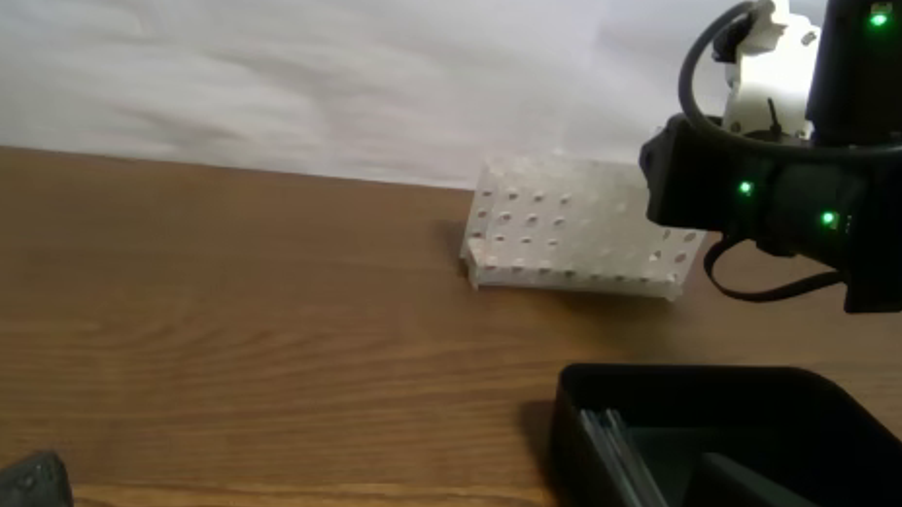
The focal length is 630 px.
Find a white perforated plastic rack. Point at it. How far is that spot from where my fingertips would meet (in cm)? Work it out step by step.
Where the fingertips would meet: at (372, 492), depth ≈ 9.6 cm
White perforated plastic rack: at (564, 236), depth ≈ 49.0 cm
Ahead = object depth - fingertip depth = 49.0 - 9.6 = 39.4 cm
Right of the fingertips ≈ 15.0 cm
Down from the fingertips ≈ -5.4 cm
Total distance = sqrt(ahead^2 + right^2 + down^2) = sqrt(39.4^2 + 15.0^2 + (-5.4)^2) = 42.5 cm
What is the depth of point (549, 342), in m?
0.451
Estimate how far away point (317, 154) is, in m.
0.639
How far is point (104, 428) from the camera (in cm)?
32.4
